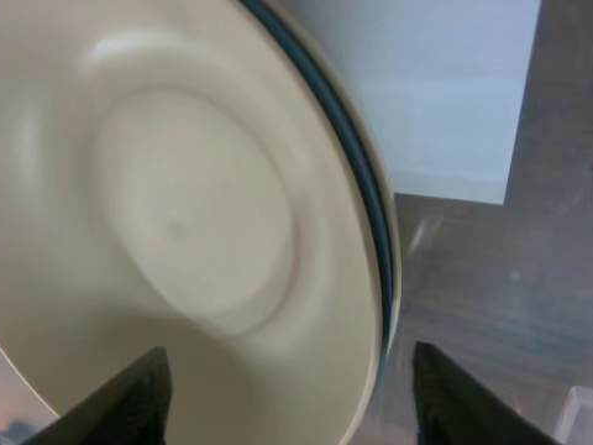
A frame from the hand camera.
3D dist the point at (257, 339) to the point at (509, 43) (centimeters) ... 15.1
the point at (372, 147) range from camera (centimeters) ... 16.0
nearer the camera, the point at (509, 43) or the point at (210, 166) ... point at (509, 43)
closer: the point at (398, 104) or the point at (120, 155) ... point at (398, 104)
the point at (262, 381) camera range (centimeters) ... 17.7
